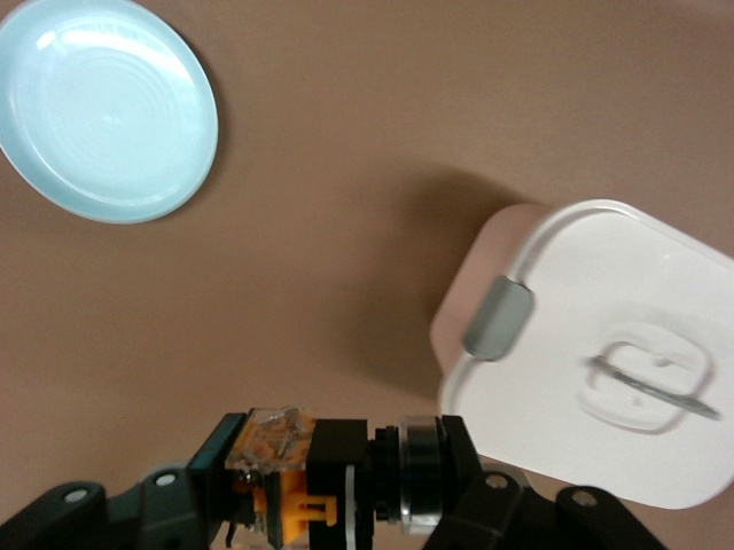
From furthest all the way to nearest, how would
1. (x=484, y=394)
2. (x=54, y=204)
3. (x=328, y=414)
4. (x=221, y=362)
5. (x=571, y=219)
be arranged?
(x=328, y=414)
(x=221, y=362)
(x=54, y=204)
(x=484, y=394)
(x=571, y=219)

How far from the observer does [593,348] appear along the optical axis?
0.365 m

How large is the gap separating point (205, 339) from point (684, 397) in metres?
0.465

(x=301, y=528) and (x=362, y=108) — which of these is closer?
(x=301, y=528)

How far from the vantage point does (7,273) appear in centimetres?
42.4

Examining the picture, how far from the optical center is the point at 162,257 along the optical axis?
44.0cm

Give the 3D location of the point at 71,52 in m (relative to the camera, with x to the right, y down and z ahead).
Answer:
(-0.251, -0.192, 0.370)

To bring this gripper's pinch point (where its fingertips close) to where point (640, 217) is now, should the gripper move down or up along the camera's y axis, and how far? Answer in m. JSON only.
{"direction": "up", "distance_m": 0.110}

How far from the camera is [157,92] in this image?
0.388m

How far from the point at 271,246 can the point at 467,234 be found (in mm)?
206

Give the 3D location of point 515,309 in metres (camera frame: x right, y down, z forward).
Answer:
(0.109, 0.023, 0.335)

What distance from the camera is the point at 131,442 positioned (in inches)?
19.81

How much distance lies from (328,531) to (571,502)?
64mm

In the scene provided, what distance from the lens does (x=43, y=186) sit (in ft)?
1.284

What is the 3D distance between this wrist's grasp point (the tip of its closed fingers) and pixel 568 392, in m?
0.277

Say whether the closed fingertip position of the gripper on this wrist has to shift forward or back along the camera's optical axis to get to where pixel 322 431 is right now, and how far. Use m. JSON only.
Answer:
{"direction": "back", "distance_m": 0.028}

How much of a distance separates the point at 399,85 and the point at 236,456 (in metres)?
0.379

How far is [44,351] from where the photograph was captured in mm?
455

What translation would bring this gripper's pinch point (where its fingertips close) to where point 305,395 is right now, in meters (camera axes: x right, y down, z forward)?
(-0.065, 0.072, 0.350)

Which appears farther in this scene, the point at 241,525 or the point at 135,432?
the point at 135,432

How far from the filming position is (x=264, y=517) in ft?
0.410

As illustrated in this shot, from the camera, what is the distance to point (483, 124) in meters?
0.440

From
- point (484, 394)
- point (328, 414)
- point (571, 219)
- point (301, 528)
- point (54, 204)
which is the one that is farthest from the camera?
point (328, 414)

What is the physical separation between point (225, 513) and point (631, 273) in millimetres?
337

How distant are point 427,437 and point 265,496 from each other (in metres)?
0.049

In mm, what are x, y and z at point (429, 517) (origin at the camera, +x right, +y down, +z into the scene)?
(17, 67, 124)
